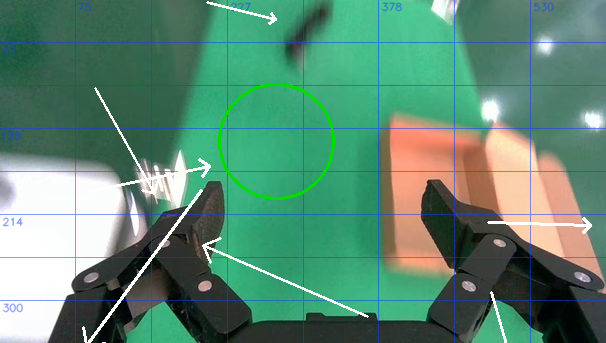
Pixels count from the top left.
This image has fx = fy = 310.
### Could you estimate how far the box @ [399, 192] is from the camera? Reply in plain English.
The distance from the camera to the box @ [399, 192] comes out to 49.0 cm.

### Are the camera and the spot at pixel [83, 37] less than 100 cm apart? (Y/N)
Y

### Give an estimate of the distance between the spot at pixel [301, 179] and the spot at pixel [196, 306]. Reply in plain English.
The Euclidean distance from the spot at pixel [301, 179] to the spot at pixel [196, 306] measures 39.4 cm.

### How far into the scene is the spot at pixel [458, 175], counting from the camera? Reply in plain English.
Seen from the camera, the spot at pixel [458, 175] lies at a depth of 52.6 cm.

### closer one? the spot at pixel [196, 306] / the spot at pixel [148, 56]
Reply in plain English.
Depth-wise, of the spot at pixel [196, 306] and the spot at pixel [148, 56], the nearer is the spot at pixel [196, 306].

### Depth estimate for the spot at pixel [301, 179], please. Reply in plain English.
The camera is separated from the spot at pixel [301, 179] by 46.8 cm.

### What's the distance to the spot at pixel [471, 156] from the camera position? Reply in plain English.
The photo places the spot at pixel [471, 156] at a depth of 53.0 cm.

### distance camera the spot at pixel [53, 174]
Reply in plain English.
Relative to the camera, the spot at pixel [53, 174] sits at a depth of 38.9 cm.

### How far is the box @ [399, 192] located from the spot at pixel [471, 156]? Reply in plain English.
The distance from the box @ [399, 192] to the spot at pixel [471, 156] is 15.3 cm.

